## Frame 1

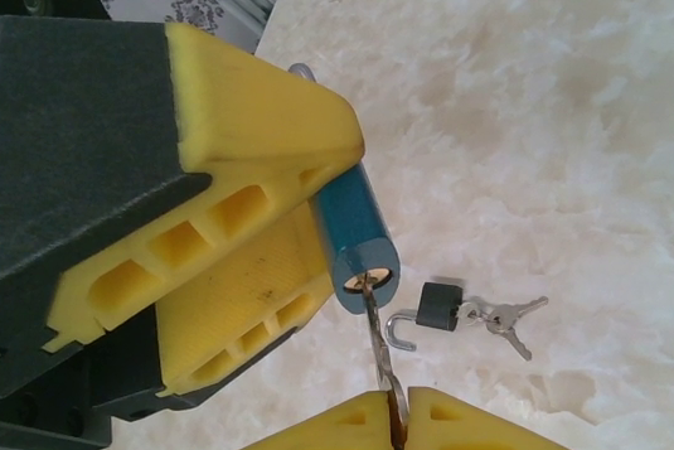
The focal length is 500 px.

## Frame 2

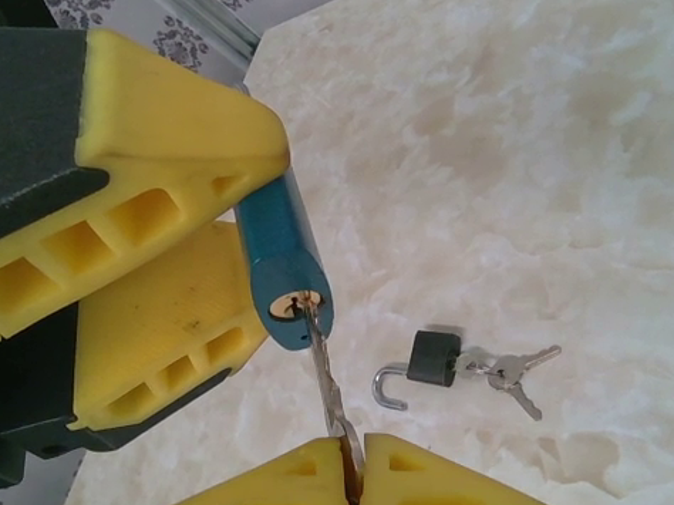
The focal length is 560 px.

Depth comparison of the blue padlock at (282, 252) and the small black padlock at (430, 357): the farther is the small black padlock.
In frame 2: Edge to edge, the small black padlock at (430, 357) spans 3 cm.
